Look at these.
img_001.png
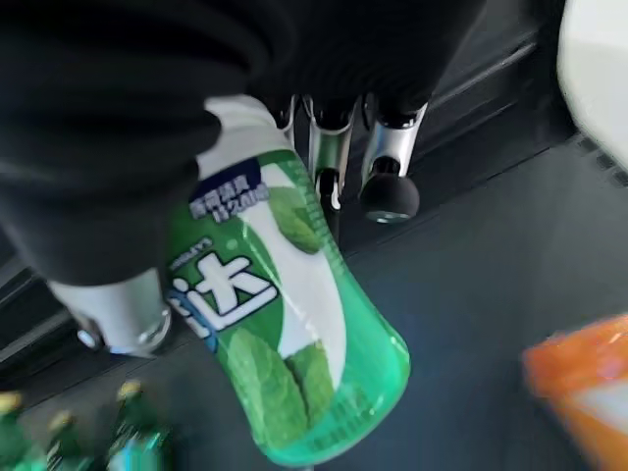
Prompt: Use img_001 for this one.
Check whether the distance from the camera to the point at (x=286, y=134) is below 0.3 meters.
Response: yes

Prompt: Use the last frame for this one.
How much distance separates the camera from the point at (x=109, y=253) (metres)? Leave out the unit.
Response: 0.062

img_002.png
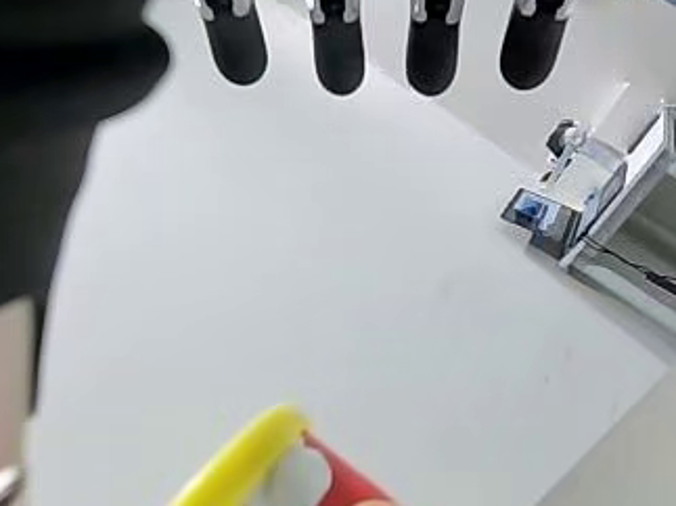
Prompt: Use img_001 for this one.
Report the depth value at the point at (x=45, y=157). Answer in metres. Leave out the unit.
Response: 0.046

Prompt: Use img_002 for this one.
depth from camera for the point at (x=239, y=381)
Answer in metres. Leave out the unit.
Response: 1.056

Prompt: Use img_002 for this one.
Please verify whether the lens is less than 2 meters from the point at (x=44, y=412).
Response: yes

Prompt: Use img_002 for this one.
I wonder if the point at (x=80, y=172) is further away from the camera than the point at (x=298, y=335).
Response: no

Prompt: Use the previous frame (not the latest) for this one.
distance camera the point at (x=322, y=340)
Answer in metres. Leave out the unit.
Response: 0.080

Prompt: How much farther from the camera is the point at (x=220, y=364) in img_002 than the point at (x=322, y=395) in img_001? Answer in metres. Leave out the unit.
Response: 0.988

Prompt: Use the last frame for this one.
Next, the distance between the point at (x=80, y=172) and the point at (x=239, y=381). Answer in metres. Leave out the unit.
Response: 1.022

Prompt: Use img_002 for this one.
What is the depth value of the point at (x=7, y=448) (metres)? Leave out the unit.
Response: 0.072

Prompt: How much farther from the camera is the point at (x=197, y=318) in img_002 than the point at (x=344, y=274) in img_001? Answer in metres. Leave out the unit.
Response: 1.030

